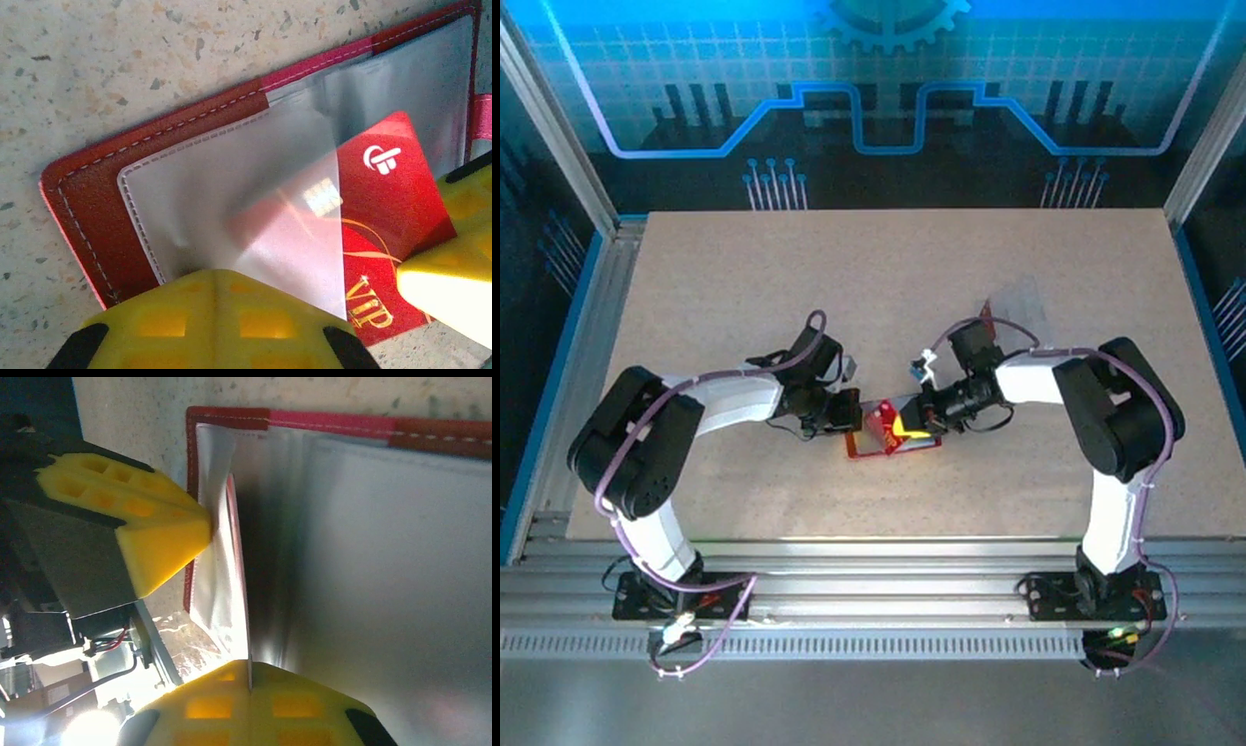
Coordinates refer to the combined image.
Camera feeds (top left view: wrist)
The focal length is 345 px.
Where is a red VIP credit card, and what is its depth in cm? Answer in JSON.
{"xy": [390, 202], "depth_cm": 10.0}
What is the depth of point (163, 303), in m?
0.071
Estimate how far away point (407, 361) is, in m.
0.188
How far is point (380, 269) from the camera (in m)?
0.109
